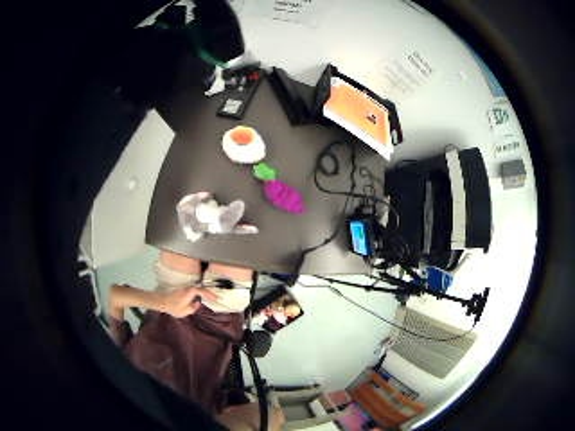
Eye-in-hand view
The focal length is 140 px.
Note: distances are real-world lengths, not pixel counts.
Q: distance between point (229, 313) and point (243, 187)? Tell me briefly.
That's roughly 48.4 cm.

Please report the distance between the lens and point (175, 144). Tell me briefly.
The camera is 32.1 cm from point (175, 144).

Checking: how far is point (243, 187) from my camera right now? Tell me briefly.
36.7 cm from the camera.

I want to know how far point (232, 106) is from the camera. Tell me briefly.
Roughly 36.4 cm.

If I'm looking through this camera, how far away is point (225, 126)? Tell me briefly.
Roughly 36.7 cm from the viewpoint.

Is point (216, 142) nearer than 20 cm to the camera or not? Write 1 for yes and 0 for no.
0

What's the depth to point (185, 282)? Tell me briefly.
The camera is 39.0 cm from point (185, 282).

depth of point (229, 313)
Tell me briefly.
Approximately 40.9 cm.

